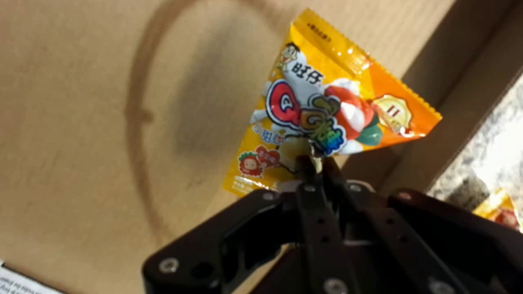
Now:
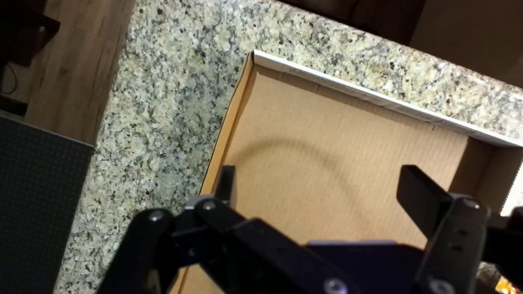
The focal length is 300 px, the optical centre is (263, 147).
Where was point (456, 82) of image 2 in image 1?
out of view
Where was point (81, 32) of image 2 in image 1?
out of view
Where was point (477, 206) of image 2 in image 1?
on the gripper
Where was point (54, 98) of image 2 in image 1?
out of view
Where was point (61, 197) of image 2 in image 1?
out of view
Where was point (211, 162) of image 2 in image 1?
out of view
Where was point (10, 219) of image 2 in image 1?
out of view
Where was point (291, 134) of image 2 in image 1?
out of view
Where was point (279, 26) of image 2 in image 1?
out of view
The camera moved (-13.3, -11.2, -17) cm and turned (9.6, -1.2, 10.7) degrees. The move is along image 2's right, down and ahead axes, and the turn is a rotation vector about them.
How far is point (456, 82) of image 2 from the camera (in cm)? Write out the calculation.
Same point in image 1: out of view, so can't triangulate
Estimated depth ≈ 36.3 cm
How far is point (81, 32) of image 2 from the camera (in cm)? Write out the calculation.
Same point in image 1: out of view, so can't triangulate
Estimated depth ≈ 123.1 cm
